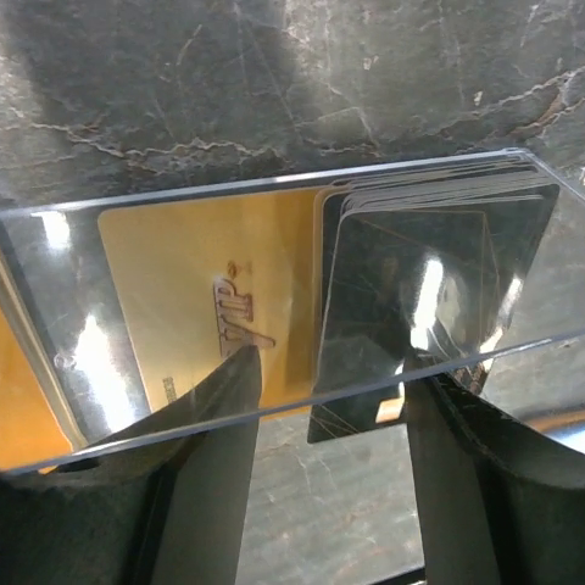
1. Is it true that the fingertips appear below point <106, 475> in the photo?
no
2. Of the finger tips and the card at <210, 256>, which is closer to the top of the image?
the card at <210, 256>
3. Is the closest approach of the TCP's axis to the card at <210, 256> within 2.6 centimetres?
no
